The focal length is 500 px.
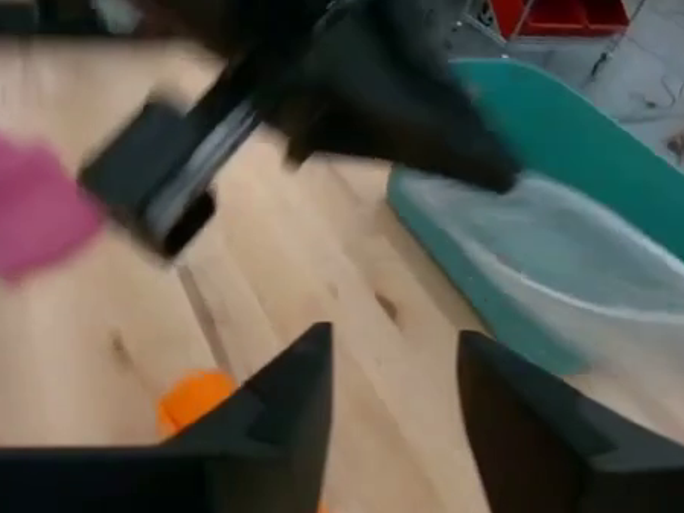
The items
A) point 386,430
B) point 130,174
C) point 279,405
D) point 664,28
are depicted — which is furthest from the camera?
point 664,28

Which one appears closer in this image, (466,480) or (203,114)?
(203,114)

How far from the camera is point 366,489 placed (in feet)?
0.912

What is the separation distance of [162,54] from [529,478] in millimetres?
580

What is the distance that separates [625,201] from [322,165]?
0.908 feet

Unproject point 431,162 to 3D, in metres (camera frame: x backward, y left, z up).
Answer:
(-0.167, -0.031, 0.032)

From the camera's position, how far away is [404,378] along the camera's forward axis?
0.336 meters

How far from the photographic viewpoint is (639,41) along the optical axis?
3.901m

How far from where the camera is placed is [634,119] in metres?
3.059

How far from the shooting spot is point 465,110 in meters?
0.159

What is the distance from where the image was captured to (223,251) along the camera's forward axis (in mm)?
373

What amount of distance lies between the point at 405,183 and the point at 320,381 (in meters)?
0.359

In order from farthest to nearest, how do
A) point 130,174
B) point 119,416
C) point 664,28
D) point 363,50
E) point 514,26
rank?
point 664,28 > point 514,26 > point 119,416 > point 363,50 > point 130,174

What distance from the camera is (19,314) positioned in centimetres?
29.9

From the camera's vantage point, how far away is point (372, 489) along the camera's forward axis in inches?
10.97

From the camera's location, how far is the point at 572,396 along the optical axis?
0.073 m

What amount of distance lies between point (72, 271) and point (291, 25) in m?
0.257

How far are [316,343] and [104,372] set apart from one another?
0.789ft

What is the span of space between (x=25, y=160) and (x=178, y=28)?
0.900ft

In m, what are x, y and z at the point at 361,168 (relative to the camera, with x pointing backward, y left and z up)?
(-0.491, -0.020, 0.087)

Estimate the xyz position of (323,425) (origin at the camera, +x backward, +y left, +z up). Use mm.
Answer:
(-88, 3, -30)

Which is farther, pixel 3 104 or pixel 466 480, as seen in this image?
pixel 3 104

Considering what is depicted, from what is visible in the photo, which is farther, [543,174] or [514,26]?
[514,26]
